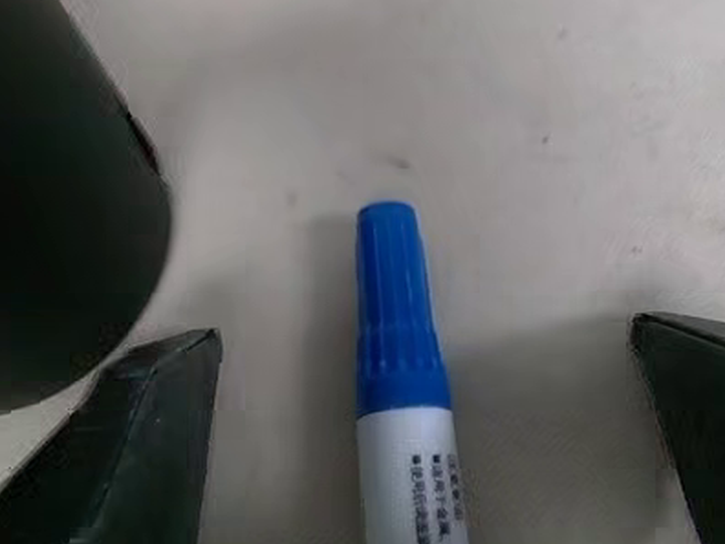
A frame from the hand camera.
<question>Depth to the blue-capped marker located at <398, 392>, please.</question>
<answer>The camera is 0.098 m from the blue-capped marker located at <398, 392>.</answer>
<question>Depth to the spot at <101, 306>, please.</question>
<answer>The camera is 0.109 m from the spot at <101, 306>.</answer>
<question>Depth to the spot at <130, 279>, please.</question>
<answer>The camera is 0.114 m from the spot at <130, 279>.</answer>
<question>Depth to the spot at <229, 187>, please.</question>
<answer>The camera is 0.126 m from the spot at <229, 187>.</answer>
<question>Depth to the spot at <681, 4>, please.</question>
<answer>The camera is 0.129 m from the spot at <681, 4>.</answer>
